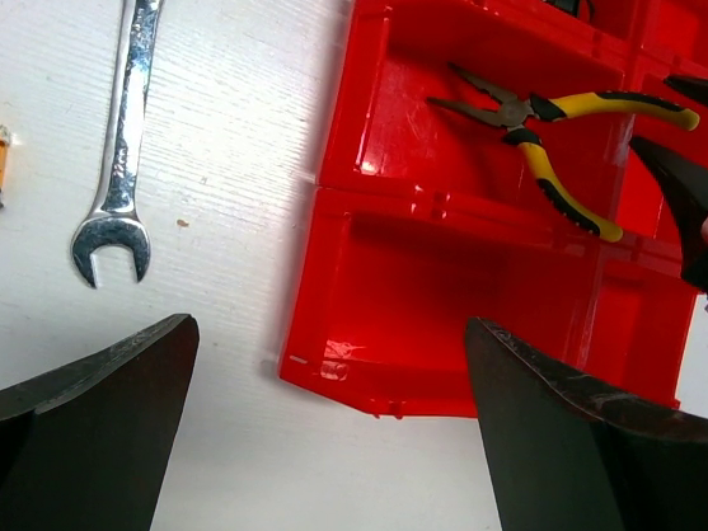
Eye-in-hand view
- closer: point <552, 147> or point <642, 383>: point <552, 147>
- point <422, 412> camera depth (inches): 11
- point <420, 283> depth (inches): 14
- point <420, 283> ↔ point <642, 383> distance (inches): 9
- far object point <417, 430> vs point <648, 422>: point <417, 430>
